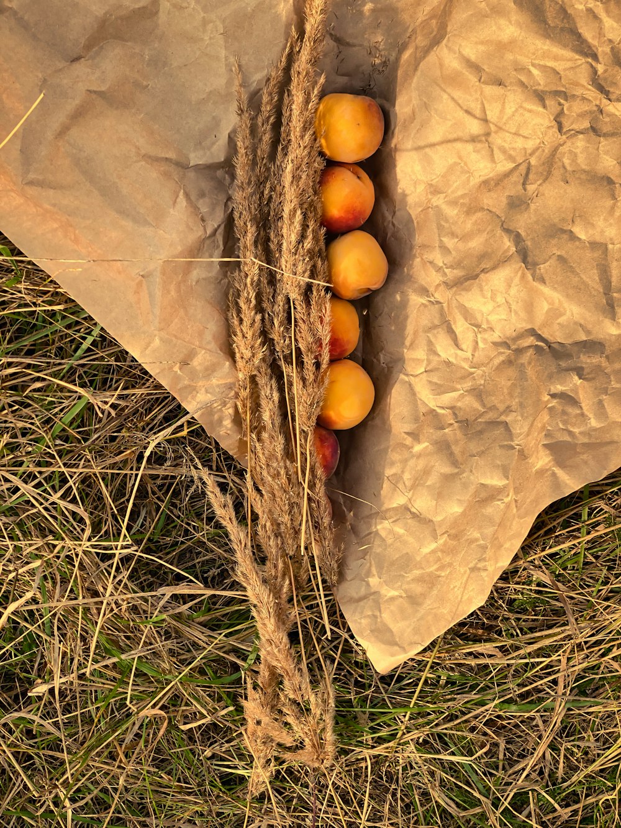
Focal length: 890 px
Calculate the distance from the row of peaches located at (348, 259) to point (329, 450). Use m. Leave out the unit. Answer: 0.177
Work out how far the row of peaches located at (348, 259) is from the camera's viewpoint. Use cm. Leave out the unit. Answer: 79.8
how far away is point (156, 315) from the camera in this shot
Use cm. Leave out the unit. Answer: 79.7
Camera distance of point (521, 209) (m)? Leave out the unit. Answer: 0.782
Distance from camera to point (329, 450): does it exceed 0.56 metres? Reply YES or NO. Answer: YES
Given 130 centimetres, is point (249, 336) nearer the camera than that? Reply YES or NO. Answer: YES
